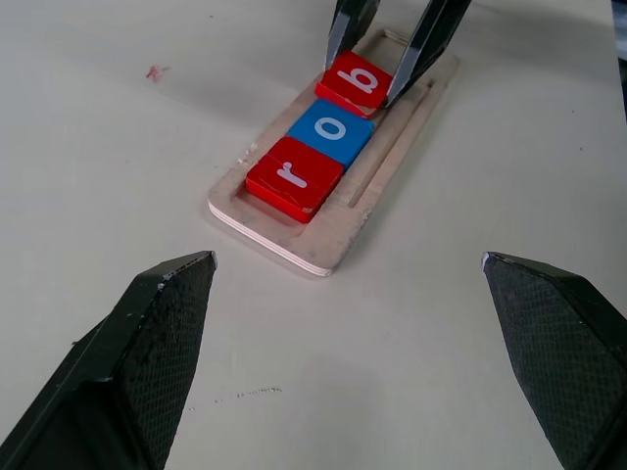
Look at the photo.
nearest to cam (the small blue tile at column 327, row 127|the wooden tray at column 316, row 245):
the wooden tray
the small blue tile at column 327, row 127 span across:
3.0 centimetres
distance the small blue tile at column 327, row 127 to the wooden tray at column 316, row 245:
5.9 centimetres
